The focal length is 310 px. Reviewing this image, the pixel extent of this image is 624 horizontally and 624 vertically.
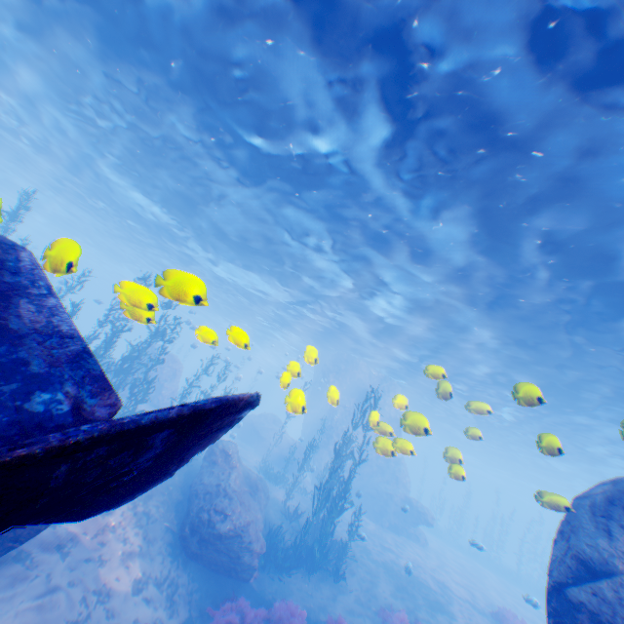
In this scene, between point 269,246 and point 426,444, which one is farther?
point 426,444

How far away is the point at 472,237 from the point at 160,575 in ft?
49.6

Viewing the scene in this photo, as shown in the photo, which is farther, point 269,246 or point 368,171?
point 269,246

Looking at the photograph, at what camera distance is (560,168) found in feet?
26.5

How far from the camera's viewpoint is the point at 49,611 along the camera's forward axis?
6.66 m

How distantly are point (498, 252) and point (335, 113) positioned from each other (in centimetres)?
750

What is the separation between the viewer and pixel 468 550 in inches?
1460

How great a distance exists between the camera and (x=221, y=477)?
13.7 metres

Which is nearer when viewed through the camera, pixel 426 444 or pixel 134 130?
pixel 134 130

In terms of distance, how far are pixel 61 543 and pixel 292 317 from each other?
24.2m

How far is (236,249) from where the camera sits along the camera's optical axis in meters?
22.4

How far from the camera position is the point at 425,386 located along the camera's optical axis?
3091 centimetres

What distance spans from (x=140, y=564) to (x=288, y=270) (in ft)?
53.9

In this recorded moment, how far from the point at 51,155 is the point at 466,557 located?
5270 cm

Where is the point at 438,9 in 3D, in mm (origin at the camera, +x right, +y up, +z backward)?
(2624, 6292, -6484)

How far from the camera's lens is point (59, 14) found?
36.5 ft

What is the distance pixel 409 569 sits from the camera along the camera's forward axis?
15859mm

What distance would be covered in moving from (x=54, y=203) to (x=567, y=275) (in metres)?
45.6

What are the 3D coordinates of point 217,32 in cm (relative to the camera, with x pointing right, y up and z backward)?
(-274, 812, -907)

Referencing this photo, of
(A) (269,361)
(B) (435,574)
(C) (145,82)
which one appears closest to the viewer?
(C) (145,82)

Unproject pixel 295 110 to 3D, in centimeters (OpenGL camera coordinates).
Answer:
(-52, 655, -1016)

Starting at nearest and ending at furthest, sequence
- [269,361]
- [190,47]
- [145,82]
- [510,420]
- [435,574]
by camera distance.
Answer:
[190,47], [145,82], [435,574], [510,420], [269,361]

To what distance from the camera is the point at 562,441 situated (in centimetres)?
2655
